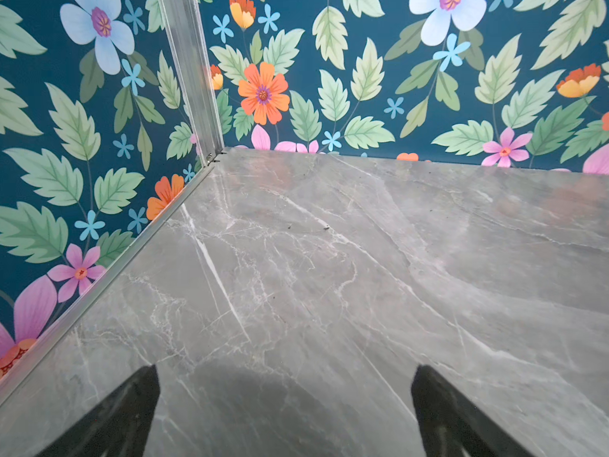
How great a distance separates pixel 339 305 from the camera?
221 mm

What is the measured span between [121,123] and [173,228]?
147 millimetres

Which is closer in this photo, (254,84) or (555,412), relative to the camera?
(555,412)

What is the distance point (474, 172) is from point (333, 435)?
1.185ft

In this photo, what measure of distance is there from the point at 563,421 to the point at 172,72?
20.69 inches

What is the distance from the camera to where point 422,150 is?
430 millimetres

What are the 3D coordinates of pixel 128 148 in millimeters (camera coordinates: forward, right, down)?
(328, -231, -97)

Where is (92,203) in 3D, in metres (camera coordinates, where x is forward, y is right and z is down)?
(0.291, -0.250, -0.028)

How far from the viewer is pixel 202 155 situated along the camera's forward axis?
47.4 centimetres

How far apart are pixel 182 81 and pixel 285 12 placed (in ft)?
0.599

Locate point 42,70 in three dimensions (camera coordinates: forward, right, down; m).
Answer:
(0.228, -0.243, -0.138)

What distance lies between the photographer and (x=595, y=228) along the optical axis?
0.293m

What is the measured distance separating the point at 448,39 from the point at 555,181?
218 mm

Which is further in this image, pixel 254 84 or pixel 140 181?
pixel 254 84

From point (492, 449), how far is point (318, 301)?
0.166 metres

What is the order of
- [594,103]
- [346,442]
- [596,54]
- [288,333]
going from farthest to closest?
[594,103] → [596,54] → [288,333] → [346,442]

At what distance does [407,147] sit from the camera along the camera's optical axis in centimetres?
43.1

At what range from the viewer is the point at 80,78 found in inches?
10.24

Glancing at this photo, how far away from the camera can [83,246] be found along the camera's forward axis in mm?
287

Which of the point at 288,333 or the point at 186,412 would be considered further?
the point at 288,333

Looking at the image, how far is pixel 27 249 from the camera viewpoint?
0.234 meters

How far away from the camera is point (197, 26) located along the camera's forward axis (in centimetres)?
37.8

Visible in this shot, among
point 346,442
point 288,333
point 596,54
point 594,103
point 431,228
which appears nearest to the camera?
point 346,442
